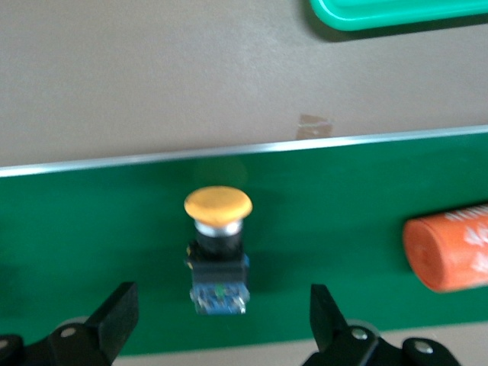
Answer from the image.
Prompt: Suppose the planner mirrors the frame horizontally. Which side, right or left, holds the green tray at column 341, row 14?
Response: Left.

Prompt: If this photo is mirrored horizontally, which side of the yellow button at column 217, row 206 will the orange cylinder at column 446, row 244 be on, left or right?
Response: Left.

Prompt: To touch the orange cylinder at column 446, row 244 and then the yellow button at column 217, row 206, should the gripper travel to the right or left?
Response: Left.

